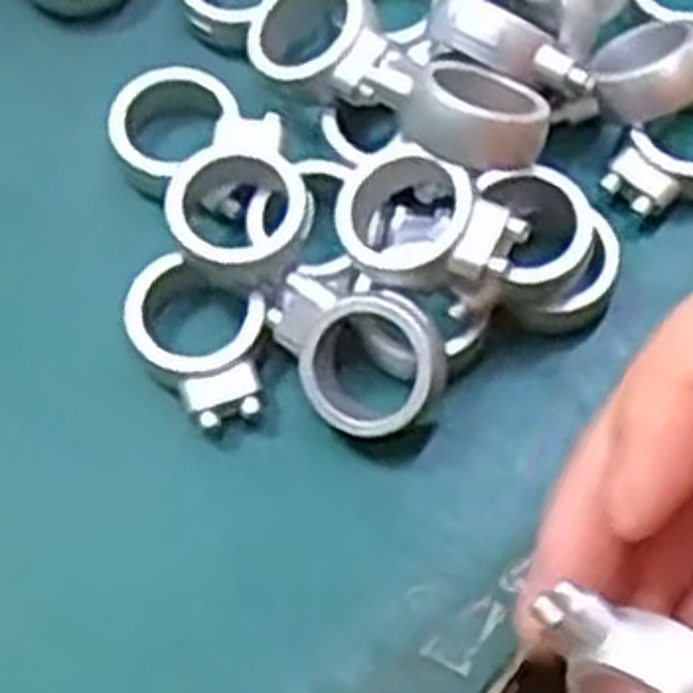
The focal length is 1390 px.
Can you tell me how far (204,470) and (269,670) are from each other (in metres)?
0.039

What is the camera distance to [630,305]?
271 millimetres

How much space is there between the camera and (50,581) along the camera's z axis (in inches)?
10.08

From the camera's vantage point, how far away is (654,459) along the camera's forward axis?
19.5 centimetres

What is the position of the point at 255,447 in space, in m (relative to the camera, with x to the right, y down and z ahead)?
(-0.017, 0.019, 0.261)

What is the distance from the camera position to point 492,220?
245 mm

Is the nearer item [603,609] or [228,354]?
[603,609]

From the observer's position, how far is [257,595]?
0.823ft

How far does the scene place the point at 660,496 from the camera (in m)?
0.196

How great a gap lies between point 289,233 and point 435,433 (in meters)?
0.046

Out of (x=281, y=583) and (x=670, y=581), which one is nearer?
(x=670, y=581)

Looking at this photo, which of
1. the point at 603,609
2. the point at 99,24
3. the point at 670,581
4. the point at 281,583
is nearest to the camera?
the point at 603,609

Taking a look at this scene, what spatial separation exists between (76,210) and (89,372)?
3.6 centimetres

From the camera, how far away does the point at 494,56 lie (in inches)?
10.37

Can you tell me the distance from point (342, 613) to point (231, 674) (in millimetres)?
22

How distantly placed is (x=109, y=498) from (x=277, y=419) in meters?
0.034

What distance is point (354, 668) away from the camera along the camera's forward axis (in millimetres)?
244

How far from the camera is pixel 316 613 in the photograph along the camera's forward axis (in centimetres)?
24.8

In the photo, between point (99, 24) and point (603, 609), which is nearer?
point (603, 609)

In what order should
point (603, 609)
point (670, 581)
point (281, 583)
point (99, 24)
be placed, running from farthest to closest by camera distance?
point (99, 24) → point (281, 583) → point (670, 581) → point (603, 609)

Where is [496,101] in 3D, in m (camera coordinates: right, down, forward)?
(0.028, -0.046, 0.263)

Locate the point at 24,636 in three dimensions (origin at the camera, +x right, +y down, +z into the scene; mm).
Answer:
(-57, 52, 253)
